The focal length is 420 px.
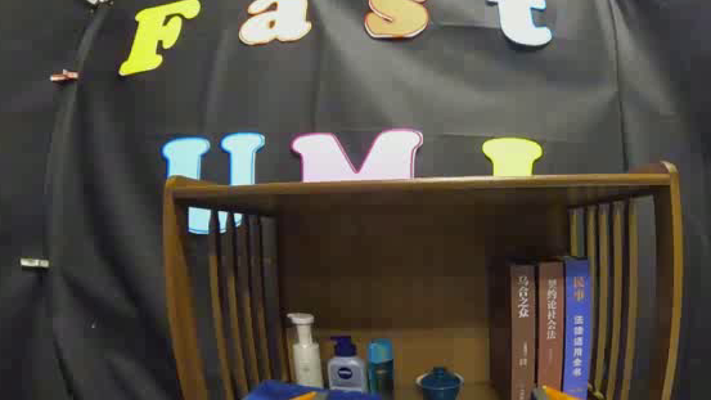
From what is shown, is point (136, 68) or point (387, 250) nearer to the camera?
point (387, 250)

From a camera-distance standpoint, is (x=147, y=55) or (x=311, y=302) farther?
(x=147, y=55)

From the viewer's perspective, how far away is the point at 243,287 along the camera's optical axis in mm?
606

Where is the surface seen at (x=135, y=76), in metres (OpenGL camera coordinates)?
(-0.774, 0.484, -1.253)

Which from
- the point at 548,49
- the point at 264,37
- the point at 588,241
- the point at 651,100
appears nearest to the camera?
the point at 588,241

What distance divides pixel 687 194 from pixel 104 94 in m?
1.85

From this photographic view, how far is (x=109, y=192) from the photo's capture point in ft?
3.89

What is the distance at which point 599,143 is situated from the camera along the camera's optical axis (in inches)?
40.46

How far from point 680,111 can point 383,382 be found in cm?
107.9

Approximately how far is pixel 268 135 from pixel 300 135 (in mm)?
94

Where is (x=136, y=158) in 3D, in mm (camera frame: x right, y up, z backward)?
(-697, 154, -1201)

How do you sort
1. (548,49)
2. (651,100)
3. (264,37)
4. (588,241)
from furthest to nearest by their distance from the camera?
1. (264,37)
2. (548,49)
3. (651,100)
4. (588,241)

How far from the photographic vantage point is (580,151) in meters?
1.03

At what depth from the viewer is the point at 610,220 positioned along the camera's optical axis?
0.51 meters

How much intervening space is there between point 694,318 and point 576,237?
541 mm

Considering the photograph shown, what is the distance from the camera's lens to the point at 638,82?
1.00m

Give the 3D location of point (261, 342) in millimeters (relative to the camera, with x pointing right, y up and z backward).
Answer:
(-162, -263, -647)

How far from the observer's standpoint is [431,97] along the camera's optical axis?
1.11 meters

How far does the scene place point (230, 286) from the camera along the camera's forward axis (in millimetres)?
563

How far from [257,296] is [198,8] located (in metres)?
1.20

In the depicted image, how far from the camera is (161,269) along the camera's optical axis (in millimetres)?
1128

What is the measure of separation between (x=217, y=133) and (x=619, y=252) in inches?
42.26

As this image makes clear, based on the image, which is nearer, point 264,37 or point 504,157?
point 504,157
